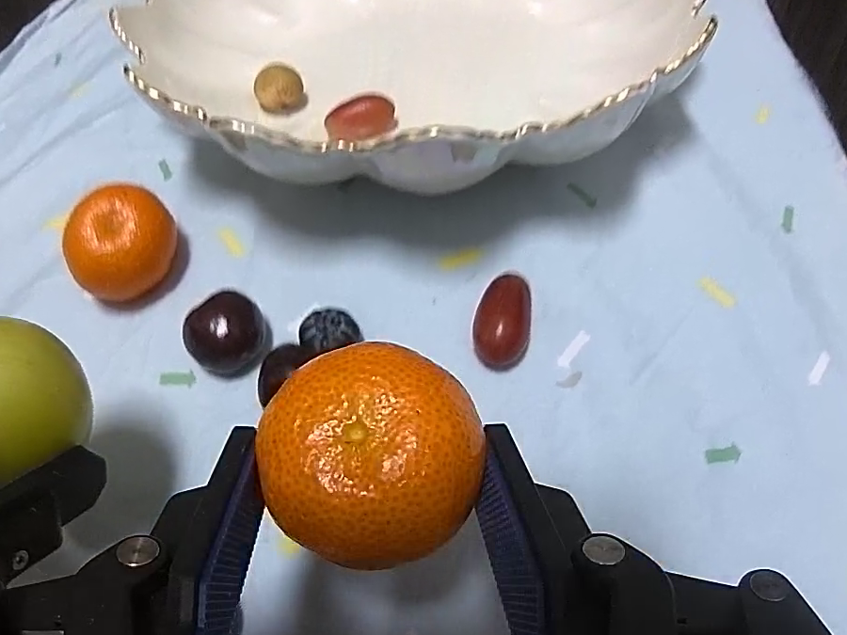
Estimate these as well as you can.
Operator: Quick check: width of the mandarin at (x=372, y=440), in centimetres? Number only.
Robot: 4.2
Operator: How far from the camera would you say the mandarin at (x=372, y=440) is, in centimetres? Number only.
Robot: 9.7
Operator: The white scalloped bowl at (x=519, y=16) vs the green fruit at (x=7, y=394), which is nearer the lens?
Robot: green fruit
